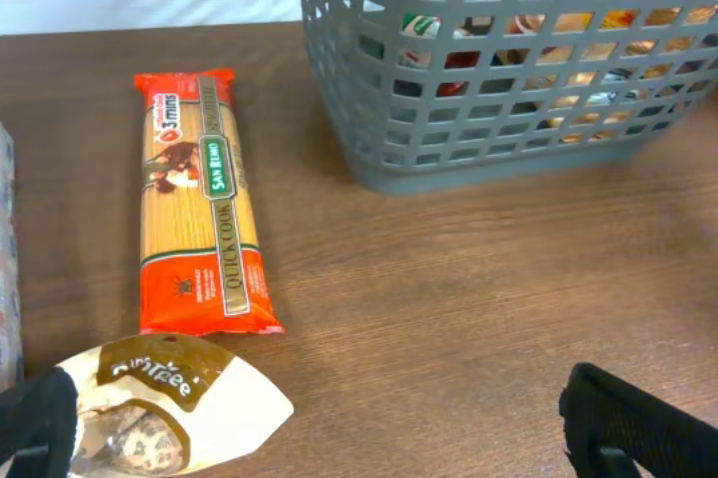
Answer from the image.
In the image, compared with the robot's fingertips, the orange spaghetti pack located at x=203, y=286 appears higher.
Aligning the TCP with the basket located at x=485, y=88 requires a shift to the right.
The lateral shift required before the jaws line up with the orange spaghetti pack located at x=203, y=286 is 9.3 cm to the left.
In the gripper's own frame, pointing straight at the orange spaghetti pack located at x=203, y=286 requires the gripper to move down.
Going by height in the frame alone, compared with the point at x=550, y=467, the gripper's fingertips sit higher.
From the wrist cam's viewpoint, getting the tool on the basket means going up.
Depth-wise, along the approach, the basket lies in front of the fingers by 26.2 cm.
